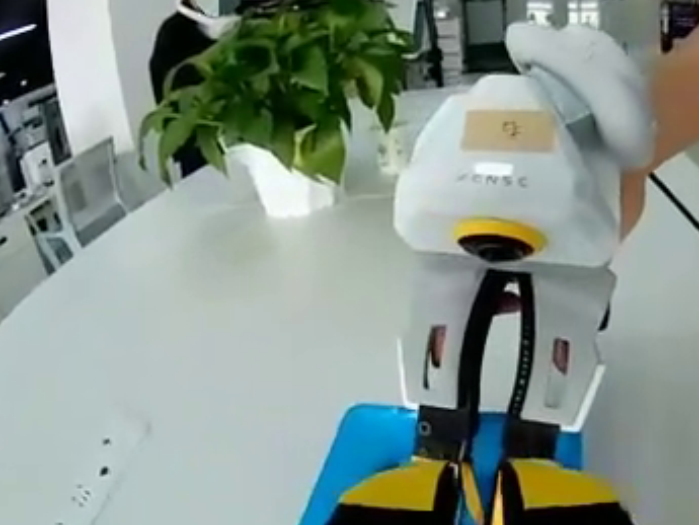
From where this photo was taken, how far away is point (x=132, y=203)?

Approximately 2.427 metres.

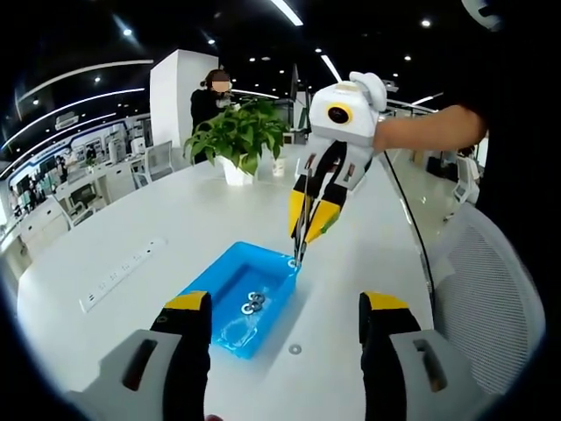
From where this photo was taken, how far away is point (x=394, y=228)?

Approximately 0.429 metres.

